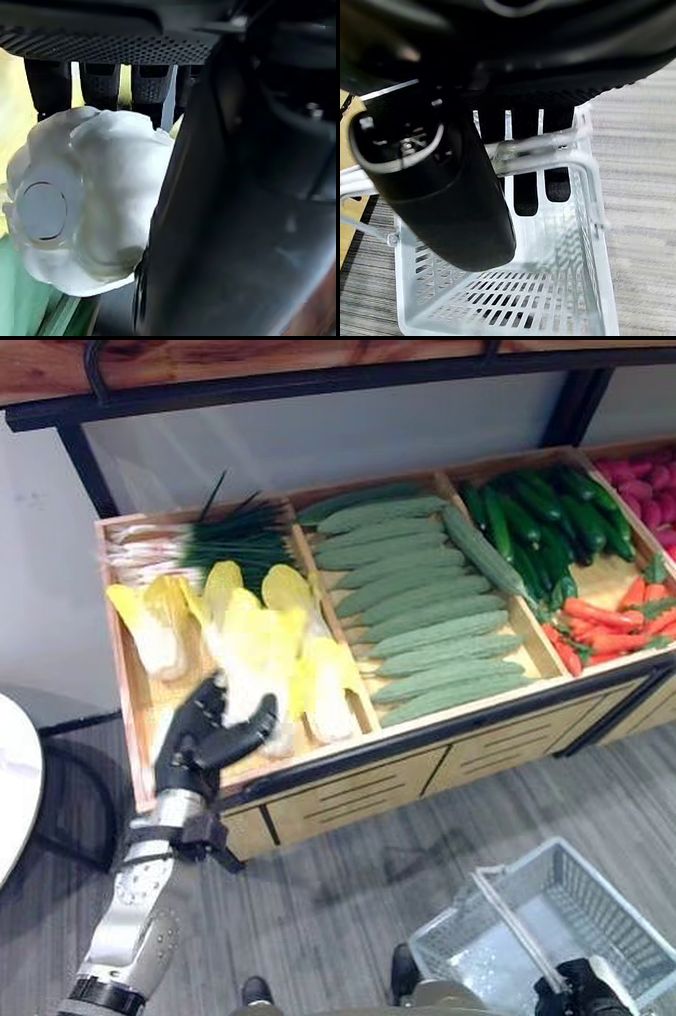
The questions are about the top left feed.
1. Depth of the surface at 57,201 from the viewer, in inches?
I'd say 3.9 in.
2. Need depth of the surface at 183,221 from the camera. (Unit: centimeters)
Around 6.1 cm.
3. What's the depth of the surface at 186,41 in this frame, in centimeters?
About 6.6 cm from the camera.
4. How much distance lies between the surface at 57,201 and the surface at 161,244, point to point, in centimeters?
I'd say 4.5 cm.
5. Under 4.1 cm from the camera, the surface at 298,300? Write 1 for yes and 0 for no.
0
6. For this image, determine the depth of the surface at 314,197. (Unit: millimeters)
49 mm from the camera.
